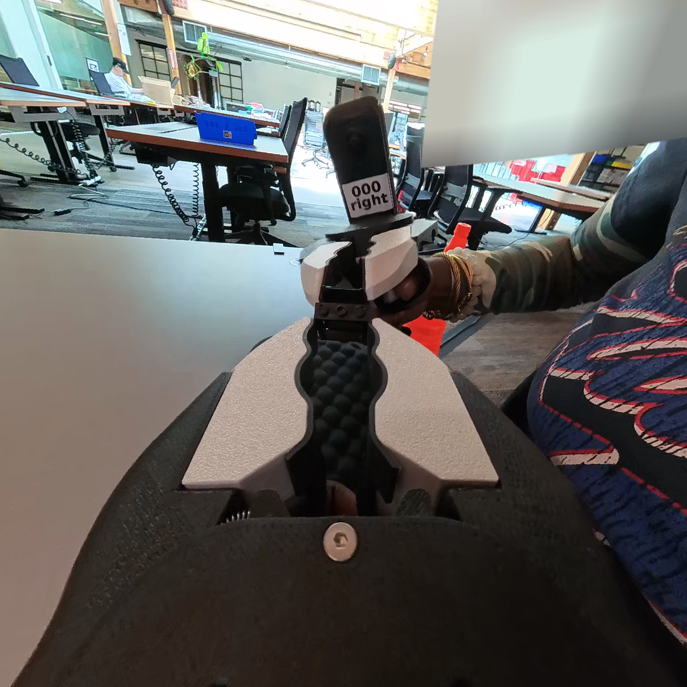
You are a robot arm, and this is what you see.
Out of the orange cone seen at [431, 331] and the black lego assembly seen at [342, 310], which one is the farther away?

the orange cone

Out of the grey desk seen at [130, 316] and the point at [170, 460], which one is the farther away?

the grey desk seen at [130, 316]

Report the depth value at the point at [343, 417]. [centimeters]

21.9 centimeters

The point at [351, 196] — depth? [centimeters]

24.5 centimeters

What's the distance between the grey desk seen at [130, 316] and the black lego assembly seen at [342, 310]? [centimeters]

30.0 centimeters

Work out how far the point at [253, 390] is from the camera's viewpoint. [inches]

3.4 inches

